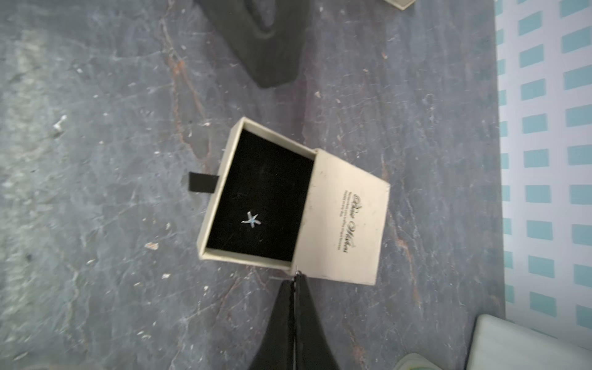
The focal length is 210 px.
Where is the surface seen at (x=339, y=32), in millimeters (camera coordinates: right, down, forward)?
(47, -135, 204)

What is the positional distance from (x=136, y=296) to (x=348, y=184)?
0.149m

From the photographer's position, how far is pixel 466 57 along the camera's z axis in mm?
342

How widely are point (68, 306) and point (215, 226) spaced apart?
79mm

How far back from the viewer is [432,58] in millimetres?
289

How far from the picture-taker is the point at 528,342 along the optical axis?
0.876ft

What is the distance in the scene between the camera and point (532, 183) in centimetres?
38.2

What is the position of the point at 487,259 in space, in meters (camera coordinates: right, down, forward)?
(0.332, 0.127, 0.350)

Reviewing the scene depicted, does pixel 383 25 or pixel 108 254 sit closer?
pixel 108 254

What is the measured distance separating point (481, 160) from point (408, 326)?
0.289 meters

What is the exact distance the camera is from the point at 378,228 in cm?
16.8

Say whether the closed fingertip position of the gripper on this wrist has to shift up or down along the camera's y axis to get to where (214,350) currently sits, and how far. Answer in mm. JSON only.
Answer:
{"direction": "down", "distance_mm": 56}

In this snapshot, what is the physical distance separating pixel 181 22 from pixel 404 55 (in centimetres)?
24.8

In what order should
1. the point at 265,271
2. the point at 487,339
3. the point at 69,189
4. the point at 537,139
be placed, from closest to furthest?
1. the point at 69,189
2. the point at 265,271
3. the point at 487,339
4. the point at 537,139

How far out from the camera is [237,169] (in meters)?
0.129

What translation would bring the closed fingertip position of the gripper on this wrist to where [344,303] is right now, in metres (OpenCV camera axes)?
(0.049, 0.058, 0.099)

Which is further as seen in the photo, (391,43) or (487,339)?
(487,339)

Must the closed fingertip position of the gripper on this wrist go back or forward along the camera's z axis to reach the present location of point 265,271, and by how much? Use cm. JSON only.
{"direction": "forward", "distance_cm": 6.2}

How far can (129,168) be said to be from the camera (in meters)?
0.120

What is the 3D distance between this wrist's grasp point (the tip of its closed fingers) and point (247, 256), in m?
0.043

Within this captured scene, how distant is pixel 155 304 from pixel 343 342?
0.534ft

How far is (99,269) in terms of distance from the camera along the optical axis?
0.366 ft

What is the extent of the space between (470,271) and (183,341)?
0.392 meters

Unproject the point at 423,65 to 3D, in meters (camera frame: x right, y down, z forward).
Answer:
(0.177, -0.142, 0.277)

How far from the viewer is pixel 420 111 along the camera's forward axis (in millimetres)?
269

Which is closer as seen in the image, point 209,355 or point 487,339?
point 209,355

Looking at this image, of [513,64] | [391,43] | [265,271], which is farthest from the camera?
[513,64]
